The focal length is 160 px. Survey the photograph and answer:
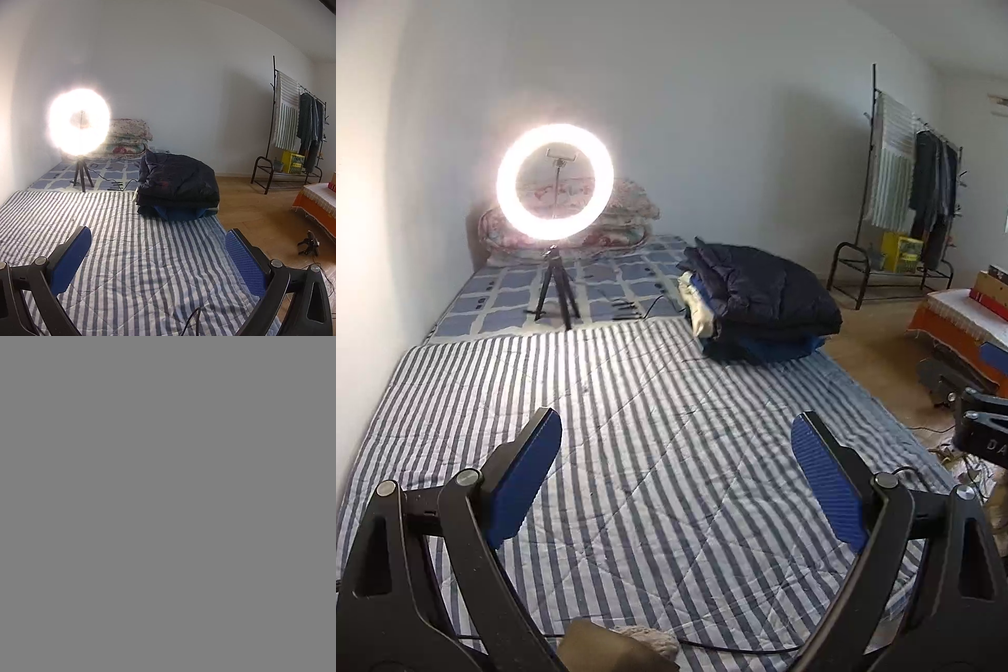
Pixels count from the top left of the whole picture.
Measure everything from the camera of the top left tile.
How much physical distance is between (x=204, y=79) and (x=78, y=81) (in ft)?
4.432

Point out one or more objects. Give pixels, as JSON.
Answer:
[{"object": "clothes rack", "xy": [273, 102]}]

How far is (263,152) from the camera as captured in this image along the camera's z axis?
2149 millimetres

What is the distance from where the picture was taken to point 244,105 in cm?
183.3

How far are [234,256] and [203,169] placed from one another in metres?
0.515

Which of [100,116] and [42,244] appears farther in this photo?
[100,116]

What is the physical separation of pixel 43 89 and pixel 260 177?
2.676 metres

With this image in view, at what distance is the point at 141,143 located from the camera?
1280 mm

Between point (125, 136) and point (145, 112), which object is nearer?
point (125, 136)

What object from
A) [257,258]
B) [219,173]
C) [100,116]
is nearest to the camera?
[257,258]

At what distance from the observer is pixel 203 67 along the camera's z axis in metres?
1.578

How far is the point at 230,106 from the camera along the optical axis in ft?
5.930

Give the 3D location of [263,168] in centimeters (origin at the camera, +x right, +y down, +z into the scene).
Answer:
(125.9, -0.1, 188.2)

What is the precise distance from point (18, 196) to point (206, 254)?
2.668ft

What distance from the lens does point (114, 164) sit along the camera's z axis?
1061mm

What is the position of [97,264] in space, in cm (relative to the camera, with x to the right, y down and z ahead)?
(-17.7, 24.8, 33.3)

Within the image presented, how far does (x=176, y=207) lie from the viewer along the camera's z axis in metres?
0.530

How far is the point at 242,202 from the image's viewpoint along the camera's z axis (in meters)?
1.438
